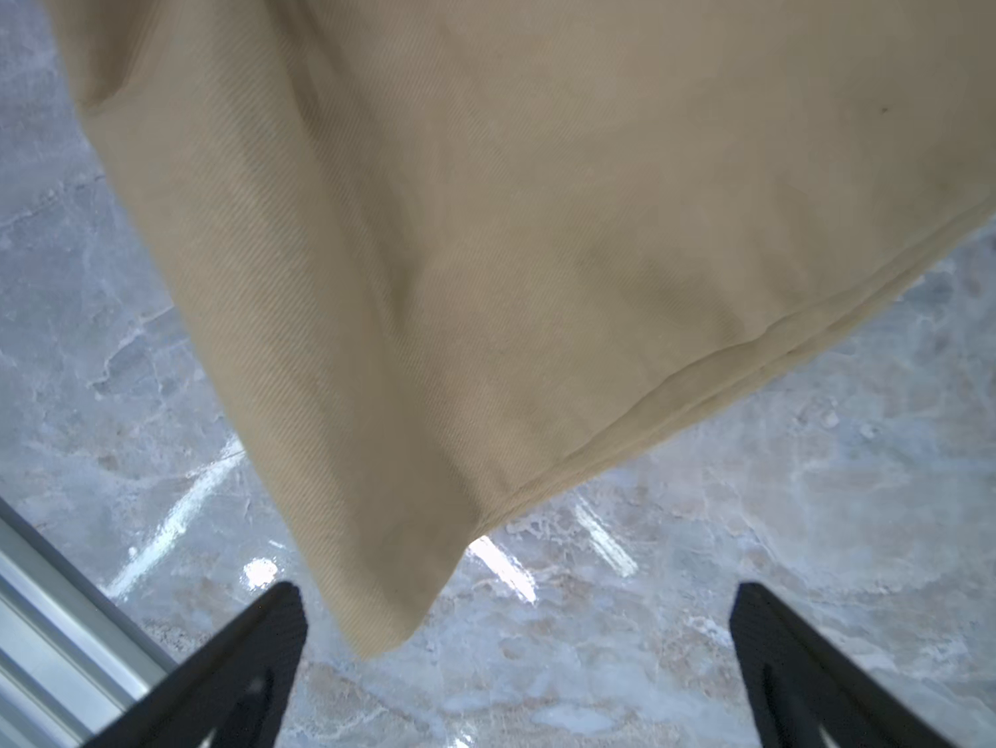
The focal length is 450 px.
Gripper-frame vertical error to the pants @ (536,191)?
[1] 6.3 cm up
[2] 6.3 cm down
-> 1
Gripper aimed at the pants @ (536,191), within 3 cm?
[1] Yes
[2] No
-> 2
